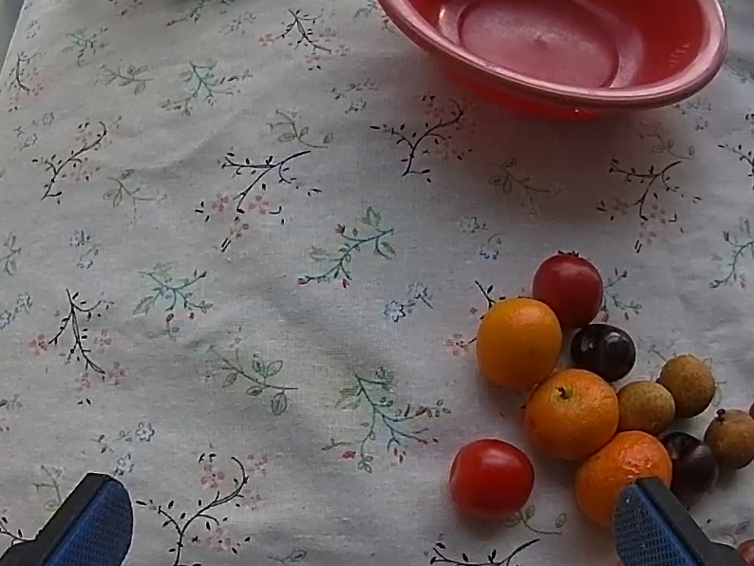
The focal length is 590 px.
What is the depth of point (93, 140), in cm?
30.0
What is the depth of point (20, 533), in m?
0.227
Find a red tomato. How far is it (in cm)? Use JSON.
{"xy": [492, 476], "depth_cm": 21.0}
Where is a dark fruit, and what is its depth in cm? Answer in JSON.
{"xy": [597, 347], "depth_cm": 23.0}
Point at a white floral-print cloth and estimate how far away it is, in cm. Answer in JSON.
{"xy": [238, 239], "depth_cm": 27.2}
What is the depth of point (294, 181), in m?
0.284
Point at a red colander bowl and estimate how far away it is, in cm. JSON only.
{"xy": [556, 4], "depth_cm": 32.2}
